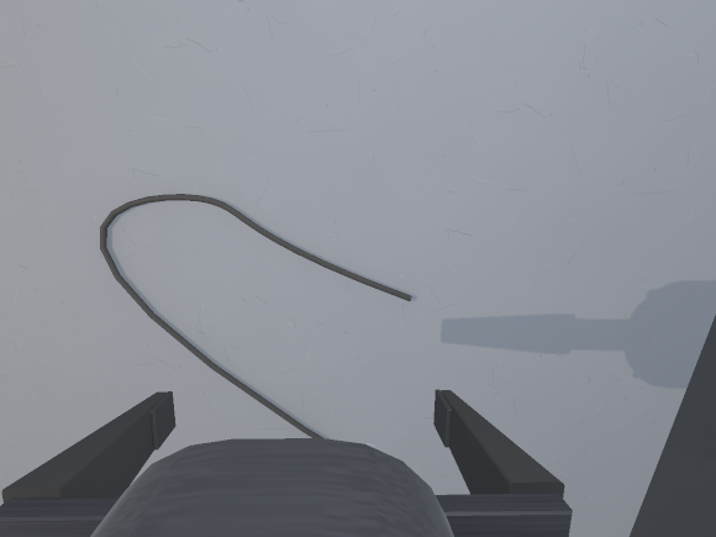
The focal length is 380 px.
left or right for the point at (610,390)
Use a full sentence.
Relative to the end effector, the point at (610,390) falls on the right.
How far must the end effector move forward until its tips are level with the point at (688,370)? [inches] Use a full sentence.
The axial distance from the jaws to the point at (688,370) is 3.8 in.
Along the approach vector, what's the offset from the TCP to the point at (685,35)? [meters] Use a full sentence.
Measured along the approach axis, the fingertips are short of the point at (685,35) by 0.101 m.
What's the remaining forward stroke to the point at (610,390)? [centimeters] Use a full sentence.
Moving straight along its axis, the tool tip reaches the level of the point at (610,390) after 9.9 cm.
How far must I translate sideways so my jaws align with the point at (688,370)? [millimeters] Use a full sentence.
The horizontal offset in the image from the tool tip to the point at (688,370) is 237 mm right.
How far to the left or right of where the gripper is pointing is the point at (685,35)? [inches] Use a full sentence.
I need to move sideways to line up with the point at (685,35), and the move is 8.0 in right.
